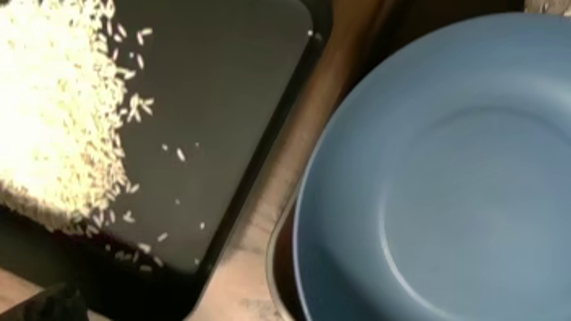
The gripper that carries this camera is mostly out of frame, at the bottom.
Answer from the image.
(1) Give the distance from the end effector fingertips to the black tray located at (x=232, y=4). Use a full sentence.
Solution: The straight-line distance between the gripper tips and the black tray is 208 millimeters.
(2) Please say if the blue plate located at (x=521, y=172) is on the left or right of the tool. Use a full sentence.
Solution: In the photo, the blue plate located at (x=521, y=172) is found to the right of the gripper.
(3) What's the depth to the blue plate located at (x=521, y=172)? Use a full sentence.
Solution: From where the picture was taken, the blue plate located at (x=521, y=172) is about 277 millimeters away.
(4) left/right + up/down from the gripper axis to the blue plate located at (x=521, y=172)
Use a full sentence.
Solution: To line the gripper up with the blue plate located at (x=521, y=172) in its own frame, it should move 101 millimeters right and 72 millimeters down.
